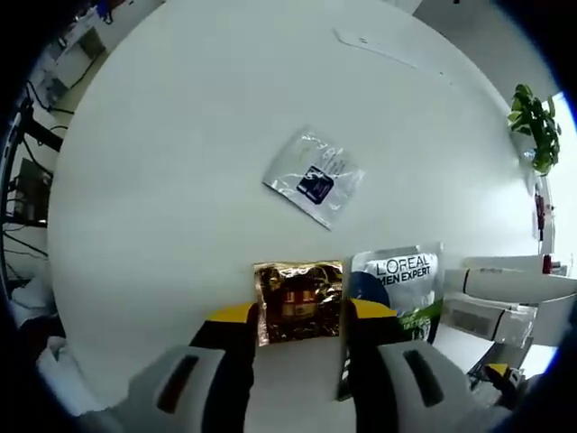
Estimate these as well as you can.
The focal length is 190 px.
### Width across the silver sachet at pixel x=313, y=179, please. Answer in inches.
Roughly 2.5 inches.

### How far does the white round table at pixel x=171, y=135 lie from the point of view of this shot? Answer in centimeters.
Roughly 13.2 centimeters.

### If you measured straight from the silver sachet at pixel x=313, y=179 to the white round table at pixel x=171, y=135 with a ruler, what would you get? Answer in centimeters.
Roughly 12.9 centimeters.

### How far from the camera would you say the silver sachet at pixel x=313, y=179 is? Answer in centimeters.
Roughly 14.0 centimeters.

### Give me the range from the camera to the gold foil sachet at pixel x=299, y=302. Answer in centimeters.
Roughly 12.7 centimeters.

